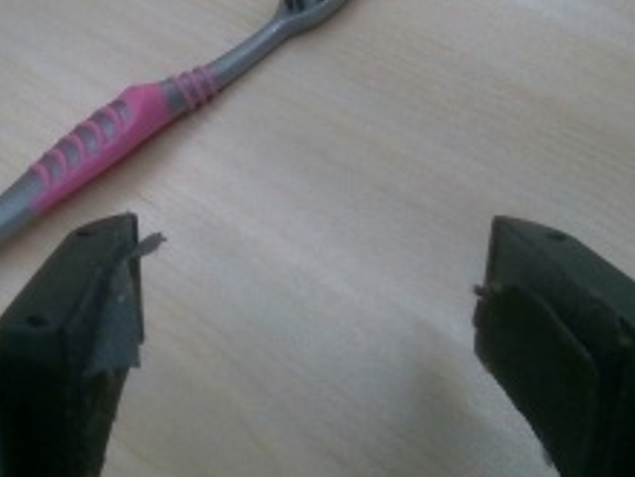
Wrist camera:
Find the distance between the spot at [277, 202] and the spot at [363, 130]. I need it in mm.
31 millimeters
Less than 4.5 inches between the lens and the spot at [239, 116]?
no
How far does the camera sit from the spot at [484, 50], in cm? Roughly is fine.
18 centimeters
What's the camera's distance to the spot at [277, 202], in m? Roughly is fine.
0.16 meters
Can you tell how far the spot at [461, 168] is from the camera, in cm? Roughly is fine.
17 centimeters
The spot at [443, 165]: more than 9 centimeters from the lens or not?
yes
